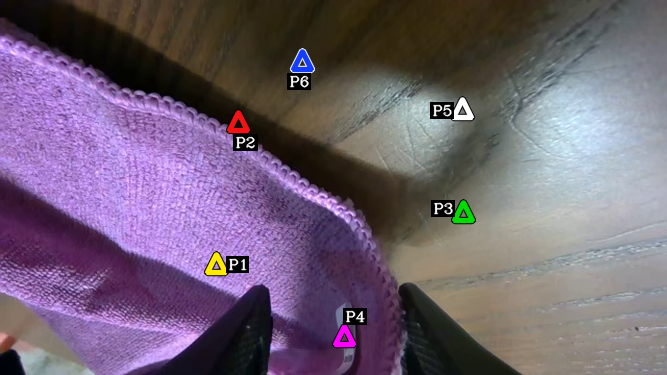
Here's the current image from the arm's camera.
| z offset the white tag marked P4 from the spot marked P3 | 2.5 cm |
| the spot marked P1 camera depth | 13.5 cm |
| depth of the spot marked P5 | 6.6 cm |
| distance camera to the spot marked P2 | 8.5 cm |
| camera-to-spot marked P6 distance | 6.8 cm |
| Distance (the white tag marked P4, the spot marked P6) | 8.6 cm |
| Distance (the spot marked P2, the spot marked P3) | 6.1 cm |
